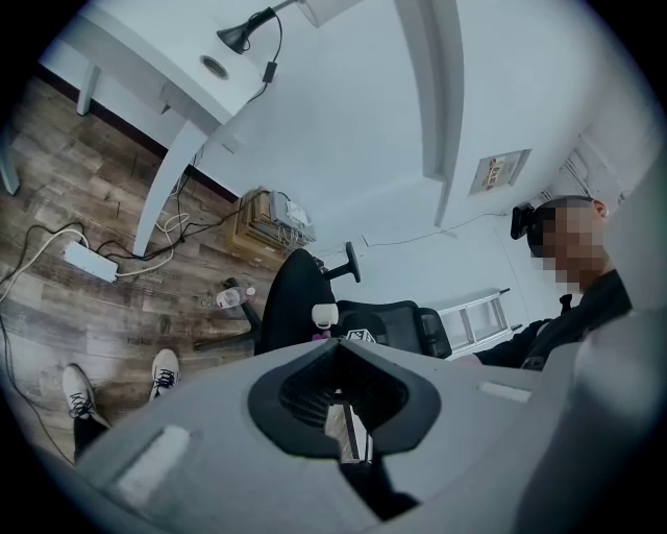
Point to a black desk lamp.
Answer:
(245, 31)

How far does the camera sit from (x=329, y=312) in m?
0.60

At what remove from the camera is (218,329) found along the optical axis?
0.66 meters

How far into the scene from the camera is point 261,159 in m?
0.73

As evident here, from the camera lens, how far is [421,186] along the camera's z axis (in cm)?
104.9

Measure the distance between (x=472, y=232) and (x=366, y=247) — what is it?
1.16 meters

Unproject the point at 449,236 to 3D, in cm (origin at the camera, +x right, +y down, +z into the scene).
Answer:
(117.6, -26.5, 140.0)

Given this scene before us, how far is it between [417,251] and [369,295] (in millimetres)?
664

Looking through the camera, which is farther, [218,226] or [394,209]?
[394,209]

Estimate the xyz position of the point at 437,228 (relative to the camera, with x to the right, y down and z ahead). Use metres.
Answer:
(1.059, -0.343, 1.451)

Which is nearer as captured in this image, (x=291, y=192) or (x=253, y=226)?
(x=253, y=226)

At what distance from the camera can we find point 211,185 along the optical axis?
770mm

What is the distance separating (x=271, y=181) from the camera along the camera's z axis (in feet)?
2.87

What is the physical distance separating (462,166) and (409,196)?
0.46m

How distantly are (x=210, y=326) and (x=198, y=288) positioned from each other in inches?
7.79

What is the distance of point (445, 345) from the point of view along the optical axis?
0.72 m

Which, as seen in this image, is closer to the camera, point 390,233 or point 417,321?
point 417,321

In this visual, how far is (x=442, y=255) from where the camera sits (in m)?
1.39
